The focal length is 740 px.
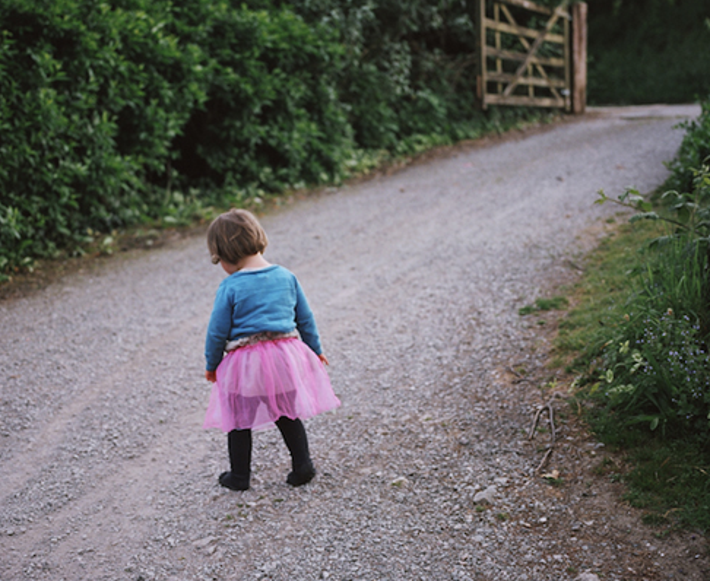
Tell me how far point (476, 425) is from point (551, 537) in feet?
3.18

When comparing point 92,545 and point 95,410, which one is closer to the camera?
point 92,545

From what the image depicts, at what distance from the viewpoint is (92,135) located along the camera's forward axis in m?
7.02

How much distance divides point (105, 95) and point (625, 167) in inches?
245

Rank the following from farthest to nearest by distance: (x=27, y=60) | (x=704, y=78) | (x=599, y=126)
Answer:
(x=704, y=78) > (x=599, y=126) > (x=27, y=60)

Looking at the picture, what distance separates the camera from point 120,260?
723 centimetres

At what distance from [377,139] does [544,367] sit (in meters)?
7.40

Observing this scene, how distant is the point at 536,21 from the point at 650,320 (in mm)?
12235

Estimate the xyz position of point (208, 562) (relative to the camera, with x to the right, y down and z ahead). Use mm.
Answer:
(-613, 1137, 3052)

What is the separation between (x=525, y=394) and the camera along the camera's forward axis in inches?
167

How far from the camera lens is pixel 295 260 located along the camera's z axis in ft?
22.9

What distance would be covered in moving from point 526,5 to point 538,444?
11.9m

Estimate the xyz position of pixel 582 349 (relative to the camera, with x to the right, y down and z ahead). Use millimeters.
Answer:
(1359, 355, 4495)

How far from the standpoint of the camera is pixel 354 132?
10.9 m

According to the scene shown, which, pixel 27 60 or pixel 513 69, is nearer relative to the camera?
pixel 27 60

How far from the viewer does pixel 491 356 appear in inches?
188

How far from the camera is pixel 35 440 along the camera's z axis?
13.3ft

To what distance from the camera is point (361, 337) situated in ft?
17.3

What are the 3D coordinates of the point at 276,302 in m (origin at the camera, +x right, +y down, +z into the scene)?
(-0.37, 0.06, 3.47)

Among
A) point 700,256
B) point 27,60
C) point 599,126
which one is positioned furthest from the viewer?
point 599,126

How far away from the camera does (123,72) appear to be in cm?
733

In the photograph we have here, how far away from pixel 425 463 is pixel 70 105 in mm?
5143

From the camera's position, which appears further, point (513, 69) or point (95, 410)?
point (513, 69)
